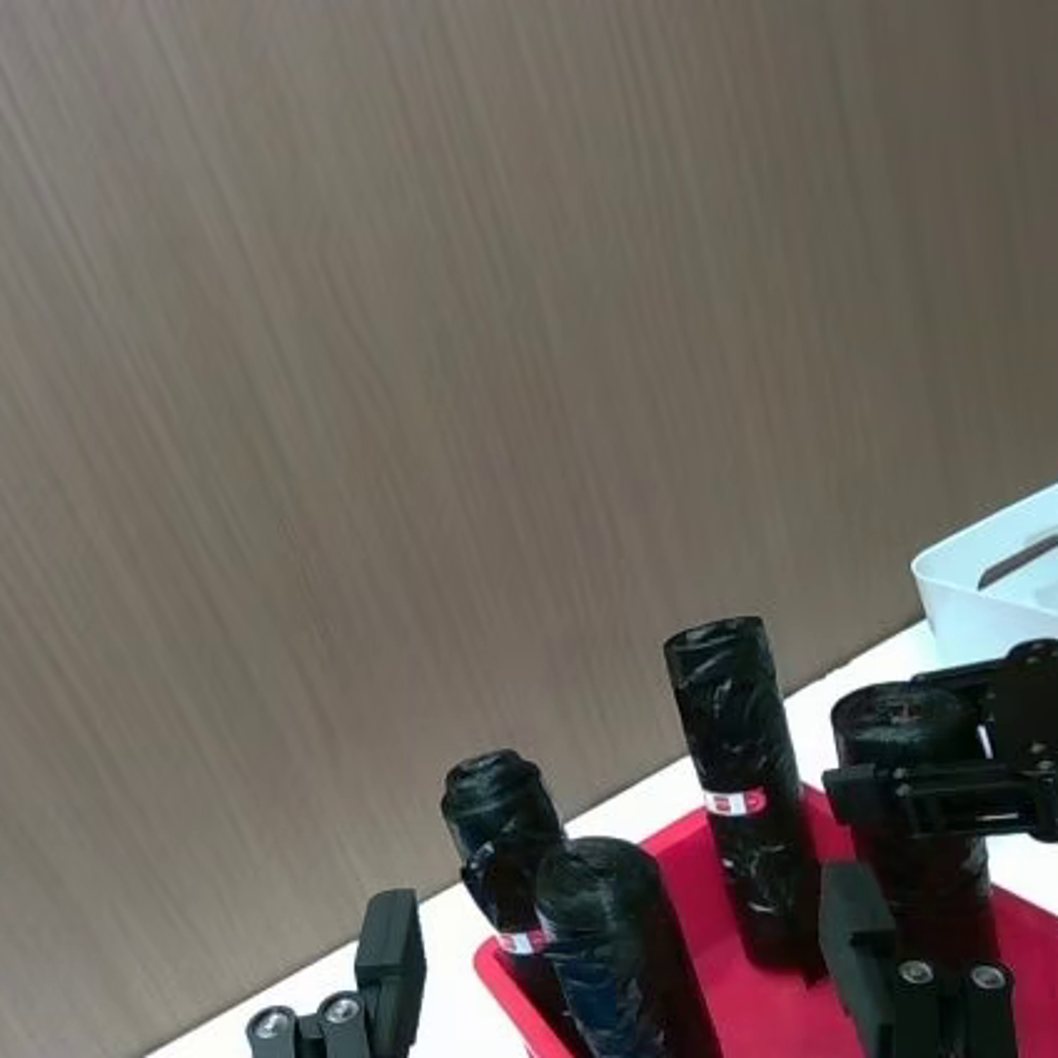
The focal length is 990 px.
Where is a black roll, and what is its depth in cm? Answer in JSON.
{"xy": [617, 949], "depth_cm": 28.7}
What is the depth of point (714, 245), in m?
0.60
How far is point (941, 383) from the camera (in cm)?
70.2
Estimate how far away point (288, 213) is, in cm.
49.2
